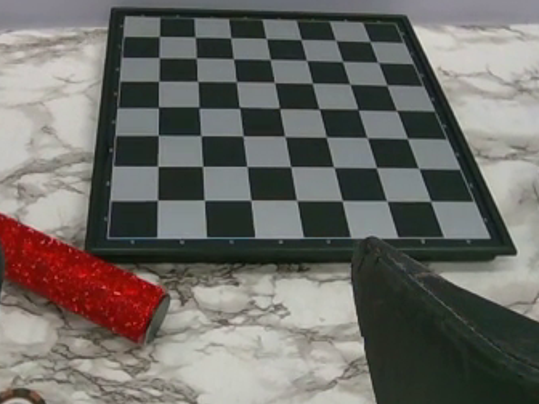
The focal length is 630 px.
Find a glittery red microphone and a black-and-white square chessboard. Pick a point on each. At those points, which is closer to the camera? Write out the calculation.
Glittery red microphone: at (92, 287), depth ≈ 40.7 cm
Black-and-white square chessboard: at (267, 138), depth ≈ 53.1 cm
Comparison: 40.7 < 53.1
Closer to the camera: glittery red microphone
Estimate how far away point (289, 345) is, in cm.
42.3
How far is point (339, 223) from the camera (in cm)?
47.1
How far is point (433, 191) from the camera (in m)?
0.50
